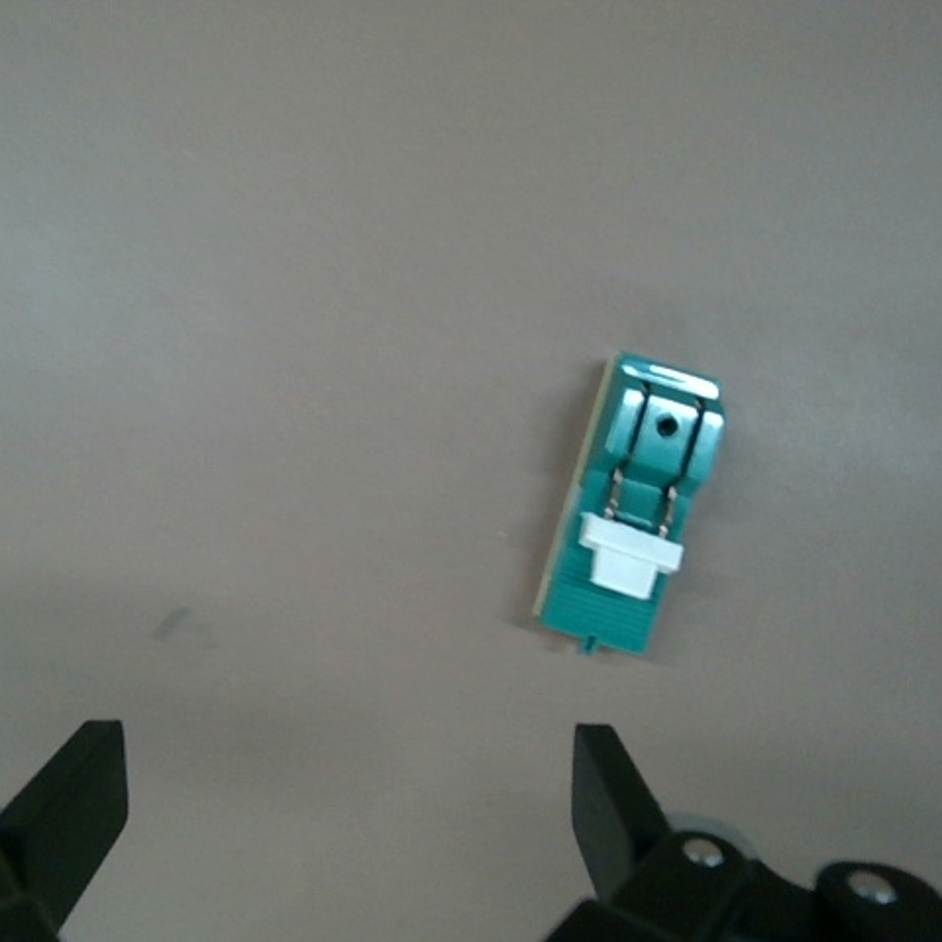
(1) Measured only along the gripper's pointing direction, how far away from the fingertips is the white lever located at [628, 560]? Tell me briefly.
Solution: 13.2 cm ahead.
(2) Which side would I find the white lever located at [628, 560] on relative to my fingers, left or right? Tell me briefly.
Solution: Right, no doubt.
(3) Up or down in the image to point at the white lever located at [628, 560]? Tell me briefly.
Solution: Up, in its own frame.
